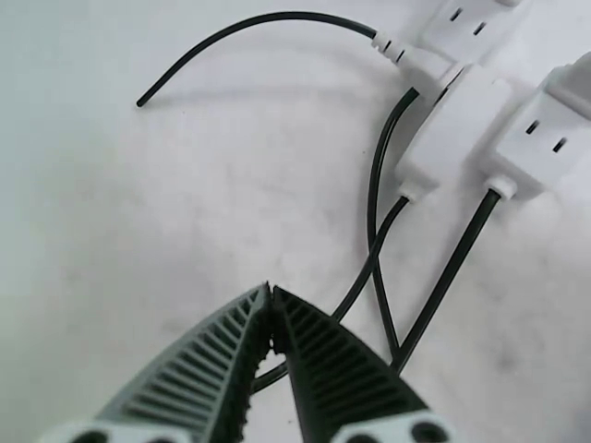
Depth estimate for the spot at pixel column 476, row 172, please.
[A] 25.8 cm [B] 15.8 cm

B

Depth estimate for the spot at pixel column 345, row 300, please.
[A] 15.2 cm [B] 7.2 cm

A

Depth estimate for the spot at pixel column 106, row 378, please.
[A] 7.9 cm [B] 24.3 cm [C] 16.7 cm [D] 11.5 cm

C

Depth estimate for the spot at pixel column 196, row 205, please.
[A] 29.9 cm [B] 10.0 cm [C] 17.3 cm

C

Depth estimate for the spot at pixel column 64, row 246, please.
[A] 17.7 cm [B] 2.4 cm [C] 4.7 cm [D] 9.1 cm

A

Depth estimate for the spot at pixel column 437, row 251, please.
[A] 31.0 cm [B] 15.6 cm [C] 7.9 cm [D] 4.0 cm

B

